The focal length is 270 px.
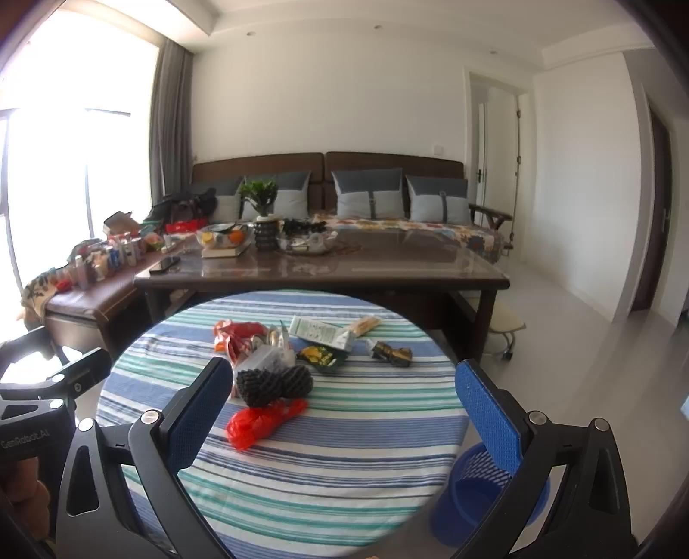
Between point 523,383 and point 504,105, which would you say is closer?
point 523,383

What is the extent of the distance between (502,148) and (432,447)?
3460mm

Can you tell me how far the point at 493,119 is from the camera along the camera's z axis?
250.9 centimetres

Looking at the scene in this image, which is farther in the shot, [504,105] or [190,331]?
[504,105]

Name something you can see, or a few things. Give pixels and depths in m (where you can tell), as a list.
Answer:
- dark wrapper (392,354): 0.445 m
- blue mesh bin (487,495)
- red plastic bag (263,422): 0.294 m
- small stool (508,327): 0.972 m
- yellow-green packet (321,357): 0.451 m
- black foam net (274,383)

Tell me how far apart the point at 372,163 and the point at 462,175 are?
851mm

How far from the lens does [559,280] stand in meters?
1.97

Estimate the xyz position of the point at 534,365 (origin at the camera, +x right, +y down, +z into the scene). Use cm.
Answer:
(94.9, 40.0, 101.7)

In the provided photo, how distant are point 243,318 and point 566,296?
2480 mm

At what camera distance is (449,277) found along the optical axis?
29.91 inches

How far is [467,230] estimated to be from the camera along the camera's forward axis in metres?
1.82

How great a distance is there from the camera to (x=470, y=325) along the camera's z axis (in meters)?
0.90

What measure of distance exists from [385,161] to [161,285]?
6.511ft

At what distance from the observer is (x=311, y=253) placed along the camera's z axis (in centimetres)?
93.8

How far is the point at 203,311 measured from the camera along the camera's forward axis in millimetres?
613

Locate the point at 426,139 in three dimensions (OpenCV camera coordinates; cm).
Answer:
(77.4, -132.5, 209.3)

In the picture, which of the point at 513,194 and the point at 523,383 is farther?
the point at 513,194

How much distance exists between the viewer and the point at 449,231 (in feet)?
5.77
